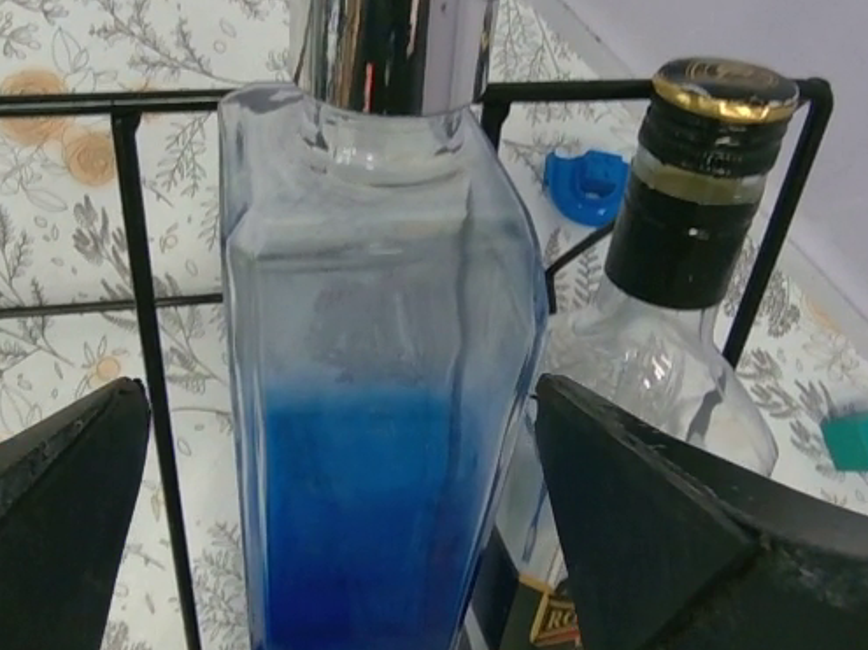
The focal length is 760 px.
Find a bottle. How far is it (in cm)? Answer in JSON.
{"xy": [384, 298], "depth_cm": 13.3}
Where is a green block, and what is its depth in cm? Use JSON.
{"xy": [865, 438], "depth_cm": 36.8}
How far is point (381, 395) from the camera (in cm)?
14.6
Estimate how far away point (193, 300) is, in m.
0.361
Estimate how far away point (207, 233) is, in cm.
37.2
